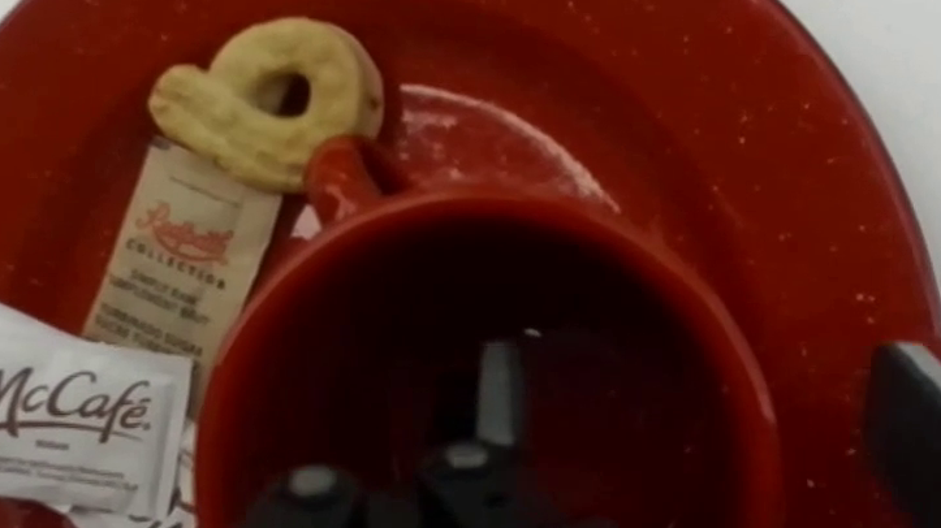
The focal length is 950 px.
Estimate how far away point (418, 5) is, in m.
0.226
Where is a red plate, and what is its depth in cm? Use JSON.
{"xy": [605, 74], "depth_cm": 21.4}
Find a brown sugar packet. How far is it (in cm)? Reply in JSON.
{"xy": [189, 250], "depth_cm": 24.2}
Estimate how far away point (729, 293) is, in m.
0.207
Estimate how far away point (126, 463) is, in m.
0.238
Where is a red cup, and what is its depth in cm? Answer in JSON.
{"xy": [316, 409], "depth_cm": 18.6}
